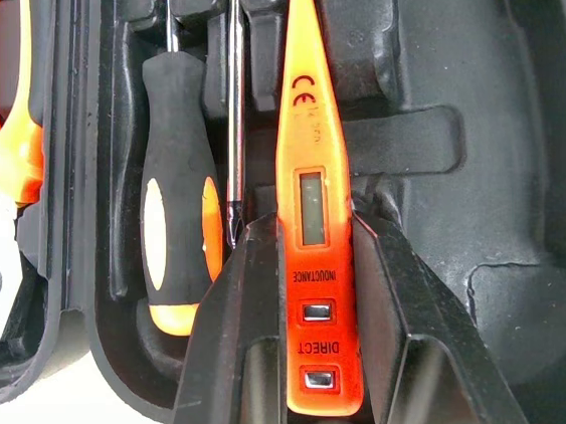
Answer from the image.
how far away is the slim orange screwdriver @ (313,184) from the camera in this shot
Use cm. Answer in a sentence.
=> From the viewpoint of this photo, the slim orange screwdriver @ (313,184) is 9.5 cm away.
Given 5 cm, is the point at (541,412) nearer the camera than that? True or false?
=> False.
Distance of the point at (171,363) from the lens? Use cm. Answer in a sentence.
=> From where the picture was taken, the point at (171,363) is about 11.6 cm away.
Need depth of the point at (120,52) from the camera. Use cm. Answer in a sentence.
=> The estimated depth of the point at (120,52) from the camera is 12.1 cm.
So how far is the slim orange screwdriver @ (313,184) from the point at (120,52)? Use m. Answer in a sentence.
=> Between the slim orange screwdriver @ (313,184) and the point at (120,52), the distance is 0.077 m.
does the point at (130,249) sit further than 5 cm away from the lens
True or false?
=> True.
